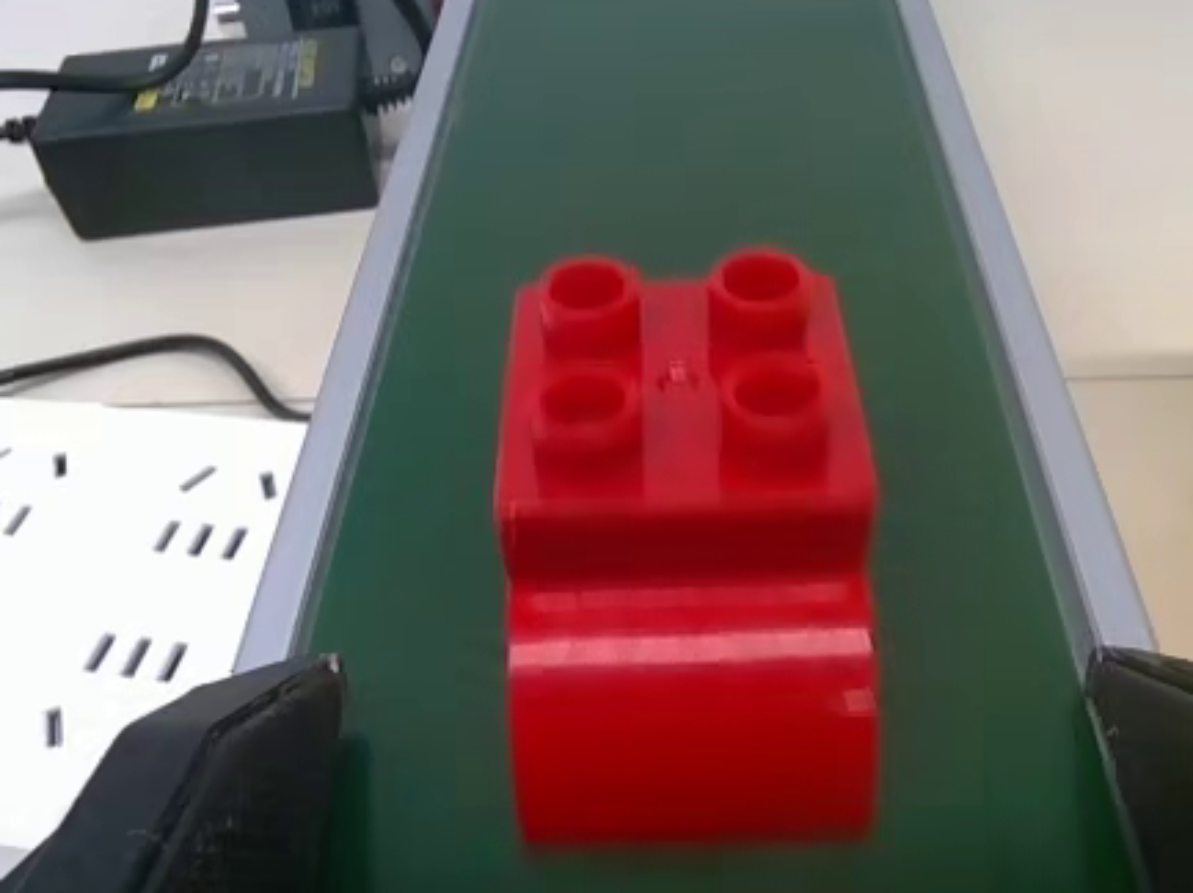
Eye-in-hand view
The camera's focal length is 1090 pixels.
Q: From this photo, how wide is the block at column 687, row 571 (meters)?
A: 0.032 m
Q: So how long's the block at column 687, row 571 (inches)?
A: 2.2 in
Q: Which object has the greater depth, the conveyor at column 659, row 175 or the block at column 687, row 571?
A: the conveyor
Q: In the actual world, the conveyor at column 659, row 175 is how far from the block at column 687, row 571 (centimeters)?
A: 10.3 cm
